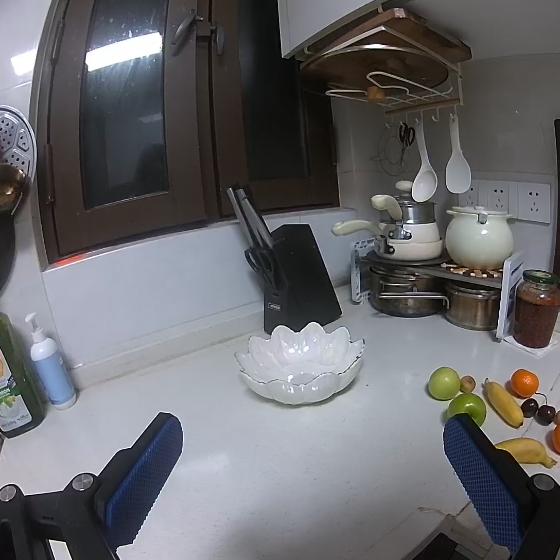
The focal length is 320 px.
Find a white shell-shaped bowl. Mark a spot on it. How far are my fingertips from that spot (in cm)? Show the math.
Where the fingertips would meet: pixel (312, 407), depth ~ 13.1 cm
White shell-shaped bowl: pixel (309, 365), depth ~ 53.8 cm
Ahead = object depth - fingertip depth = 53.8 - 13.1 = 40.7 cm
Right of the fingertips ~ -0.6 cm
Down from the fingertips ~ 3.3 cm
Total distance = sqrt(ahead**2 + right**2 + down**2) = sqrt(40.7**2 + (-0.6)**2 + 3.3**2) = 40.8 cm
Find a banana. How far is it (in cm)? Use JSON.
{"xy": [501, 399], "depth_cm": 37.3}
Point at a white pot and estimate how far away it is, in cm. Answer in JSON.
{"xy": [477, 234], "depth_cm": 56.4}
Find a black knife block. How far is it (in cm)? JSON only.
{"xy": [303, 297], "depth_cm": 65.7}
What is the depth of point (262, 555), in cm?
23.1
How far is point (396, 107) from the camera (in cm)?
64.9
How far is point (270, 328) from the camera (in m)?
0.69
